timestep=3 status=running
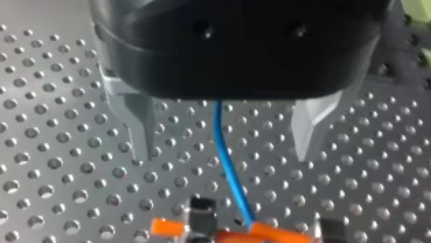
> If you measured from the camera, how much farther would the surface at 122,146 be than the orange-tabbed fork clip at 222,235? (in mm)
195 mm
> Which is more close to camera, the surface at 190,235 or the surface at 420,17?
the surface at 190,235
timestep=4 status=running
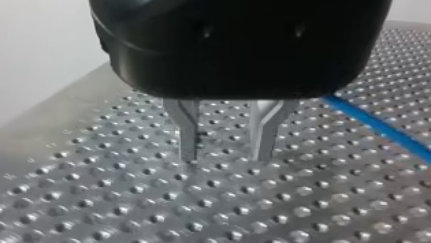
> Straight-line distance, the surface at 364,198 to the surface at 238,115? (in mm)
122 mm
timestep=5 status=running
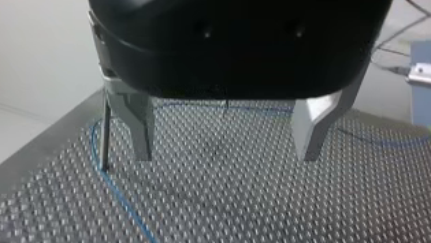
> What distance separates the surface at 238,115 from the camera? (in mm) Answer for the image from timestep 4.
328 mm
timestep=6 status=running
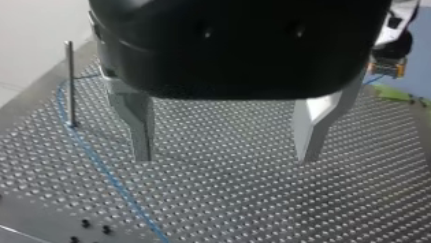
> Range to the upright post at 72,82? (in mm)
669 mm
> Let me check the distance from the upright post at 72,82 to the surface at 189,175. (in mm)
244 mm
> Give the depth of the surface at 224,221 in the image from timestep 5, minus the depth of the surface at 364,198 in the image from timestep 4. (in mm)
346 mm
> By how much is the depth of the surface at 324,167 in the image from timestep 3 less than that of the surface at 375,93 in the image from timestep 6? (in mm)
736 mm
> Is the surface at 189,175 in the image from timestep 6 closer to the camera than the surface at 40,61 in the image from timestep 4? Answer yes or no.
yes
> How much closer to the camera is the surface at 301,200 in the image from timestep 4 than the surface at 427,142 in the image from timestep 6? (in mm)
651 mm
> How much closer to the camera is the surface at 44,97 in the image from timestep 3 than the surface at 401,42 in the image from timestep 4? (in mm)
270 mm
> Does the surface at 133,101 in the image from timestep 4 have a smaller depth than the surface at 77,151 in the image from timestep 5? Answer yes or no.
yes
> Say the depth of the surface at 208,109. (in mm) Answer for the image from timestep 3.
309 mm
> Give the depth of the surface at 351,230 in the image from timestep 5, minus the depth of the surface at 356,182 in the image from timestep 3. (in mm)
322 mm
